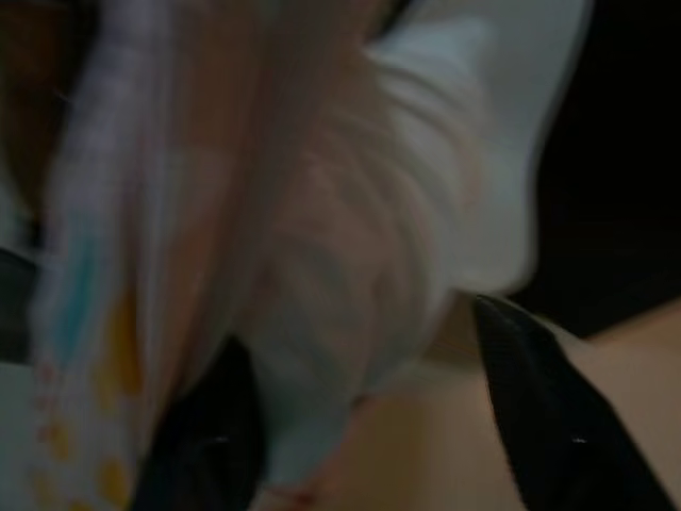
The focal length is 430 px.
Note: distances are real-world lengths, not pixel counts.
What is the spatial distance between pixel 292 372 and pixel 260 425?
0.012 metres

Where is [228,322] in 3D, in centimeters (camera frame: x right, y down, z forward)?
(-2.0, 1.3, 7.9)

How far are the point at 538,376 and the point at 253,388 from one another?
5.1cm

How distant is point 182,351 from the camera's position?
7.4cm

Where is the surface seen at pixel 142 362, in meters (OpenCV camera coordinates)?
(-0.035, 0.020, 0.075)

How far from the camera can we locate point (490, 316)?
0.092m

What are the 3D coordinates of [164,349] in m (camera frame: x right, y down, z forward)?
(-0.030, 0.017, 0.073)

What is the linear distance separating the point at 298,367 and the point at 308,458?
0.021 meters

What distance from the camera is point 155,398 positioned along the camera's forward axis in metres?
0.072

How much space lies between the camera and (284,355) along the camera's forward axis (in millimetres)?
85

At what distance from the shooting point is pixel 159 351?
0.072 meters

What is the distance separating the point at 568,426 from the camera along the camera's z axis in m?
0.068

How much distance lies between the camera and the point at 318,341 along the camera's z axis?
0.087m

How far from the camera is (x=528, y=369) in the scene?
7.8 centimetres

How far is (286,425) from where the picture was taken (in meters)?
0.087

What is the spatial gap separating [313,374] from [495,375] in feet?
0.124
